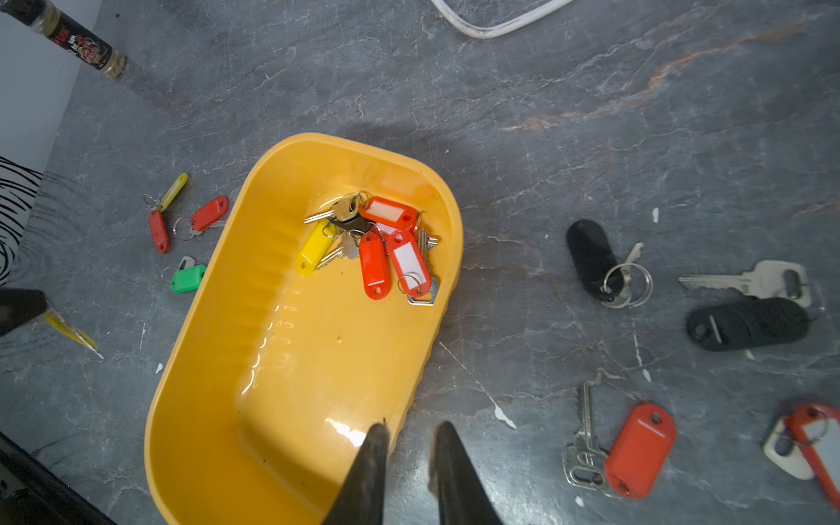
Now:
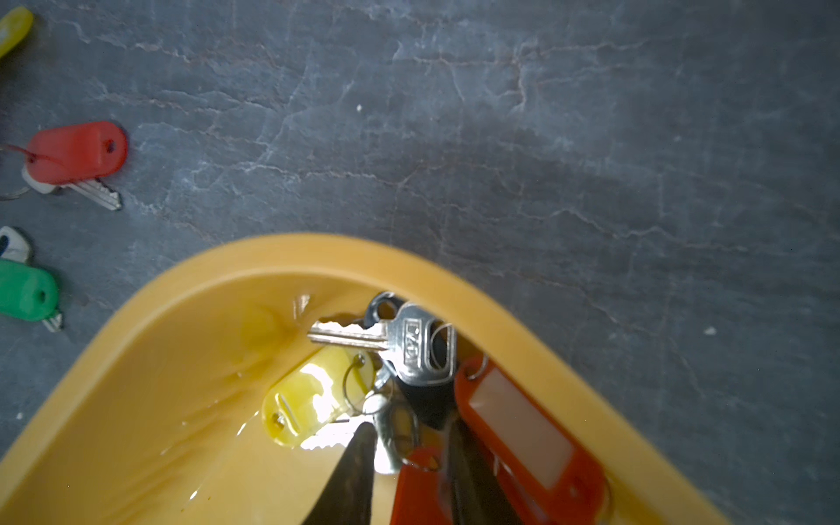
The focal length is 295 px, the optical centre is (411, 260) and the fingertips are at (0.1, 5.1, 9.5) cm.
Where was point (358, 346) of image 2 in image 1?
[323, 217]
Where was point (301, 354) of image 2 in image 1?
[305, 234]
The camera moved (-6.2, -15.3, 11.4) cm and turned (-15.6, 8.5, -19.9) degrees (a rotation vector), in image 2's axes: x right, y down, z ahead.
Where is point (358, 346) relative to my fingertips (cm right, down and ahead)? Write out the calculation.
Same point in image 1: (323, 217)
Lens distortion: small
Without the rotation = (323, 217) rotated by (15.6, -8.5, 19.9) degrees = (301, 84)
Disparity in y = 84 - 346 = -262 px
Pixels from centre = 84 - 260 = -176 px
Depth = (focal length * move down - pixels from centre * move ahead) / disparity = (295 * (-15.3) - (-176) * 11.4) / (-262) = (-4513.5 - (-2006.4)) / (-262) = -2507.1 / (-262) = 9.6 cm
Right of the camera: about -1.7 cm
Down from the camera: about 2.6 cm
Offset = (right, down, depth) - fingertips = (-1.7, 2.6, 9.6) - (0.1, 5.1, 9.5) = (-1.8, -2.5, 0.1) cm
Between the fingers? no
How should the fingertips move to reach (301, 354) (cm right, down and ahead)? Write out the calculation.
Same point in image 1: (305, 234)
Lens distortion: small
Without the rotation = (305, 234) rotated by (15.6, -8.5, 19.9) degrees = (275, 96)
Disparity in y = 96 - 354 = -258 px
Pixels from centre = 96 - 260 = -164 px
Depth = (focal length * move down - pixels from centre * move ahead) / disparity = (295 * (-15.3) - (-164) * 11.4) / (-258) = (-4513.5 - (-1869.6)) / (-258) = -2643.9 / (-258) = 10.2 cm
Right of the camera: about -3.8 cm
Down from the camera: about 3.0 cm
Offset = (right, down, depth) - fingertips = (-3.8, 3.0, 10.2) - (0.1, 5.1, 9.5) = (-3.9, -2.1, 0.7) cm
Between the fingers? maybe
